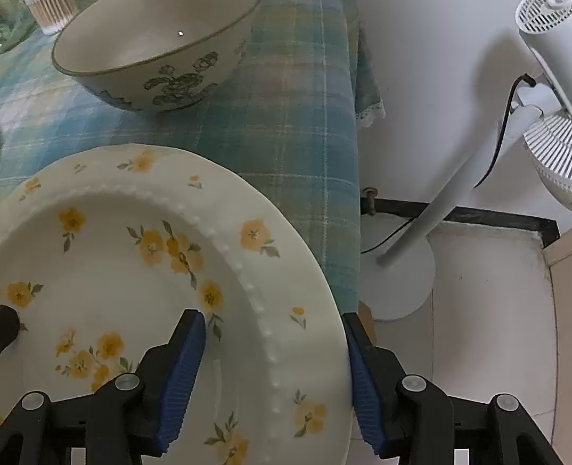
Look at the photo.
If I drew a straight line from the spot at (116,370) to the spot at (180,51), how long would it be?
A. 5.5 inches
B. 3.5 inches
A
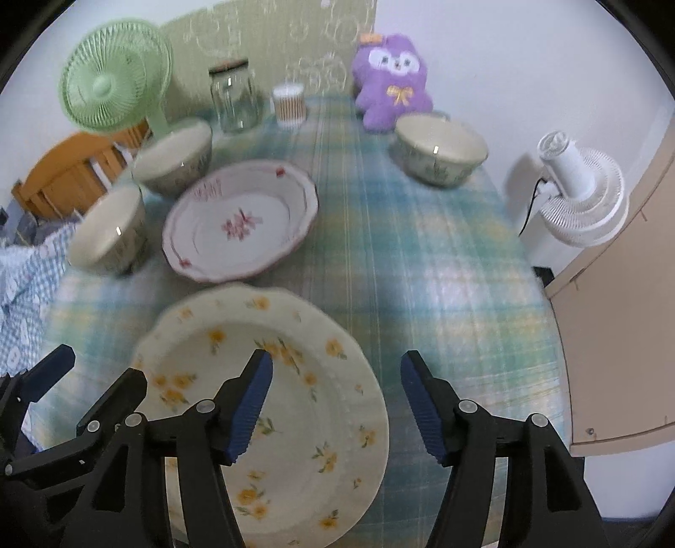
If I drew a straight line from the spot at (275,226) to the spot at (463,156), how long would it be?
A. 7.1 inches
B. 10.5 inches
B
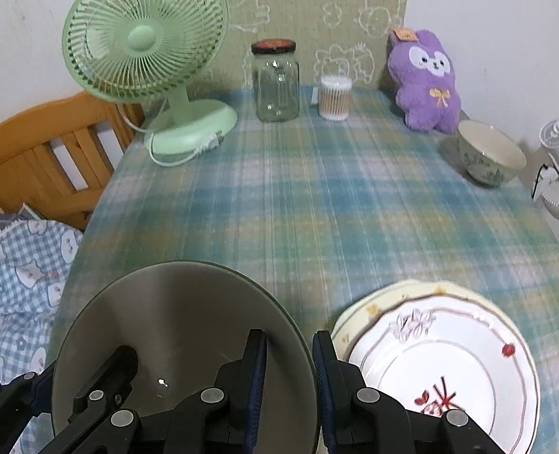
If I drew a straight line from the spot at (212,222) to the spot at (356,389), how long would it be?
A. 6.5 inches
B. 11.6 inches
B
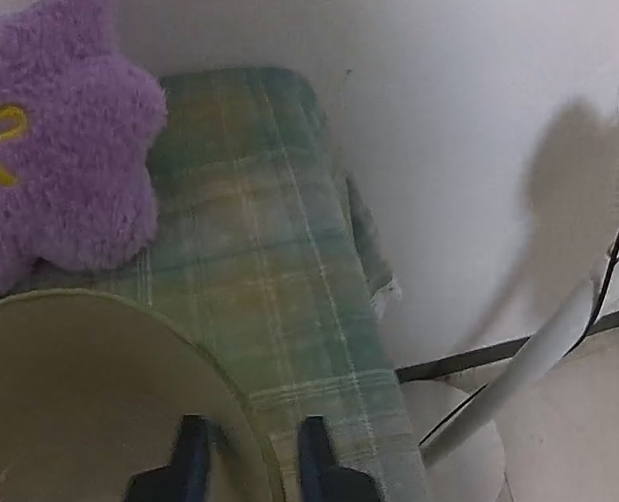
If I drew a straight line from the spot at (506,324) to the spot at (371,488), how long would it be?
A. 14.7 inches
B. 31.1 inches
B
